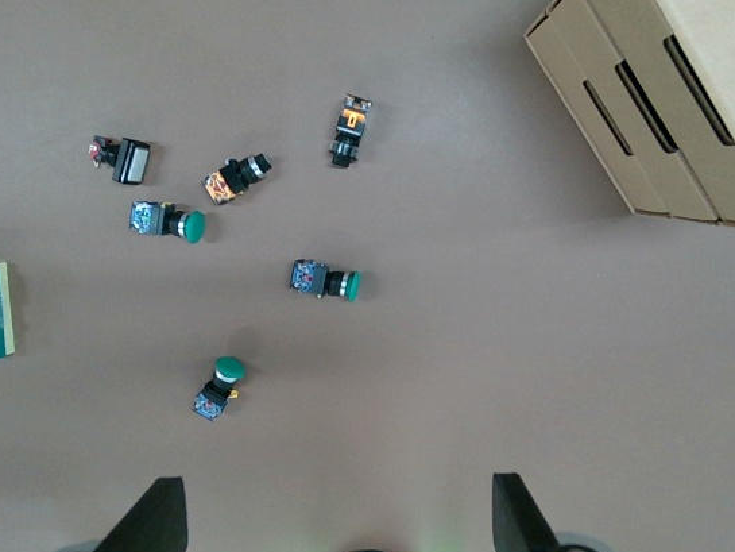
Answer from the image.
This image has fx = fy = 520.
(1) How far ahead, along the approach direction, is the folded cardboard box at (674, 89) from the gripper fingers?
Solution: 9.5in
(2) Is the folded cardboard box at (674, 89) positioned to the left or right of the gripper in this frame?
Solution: right
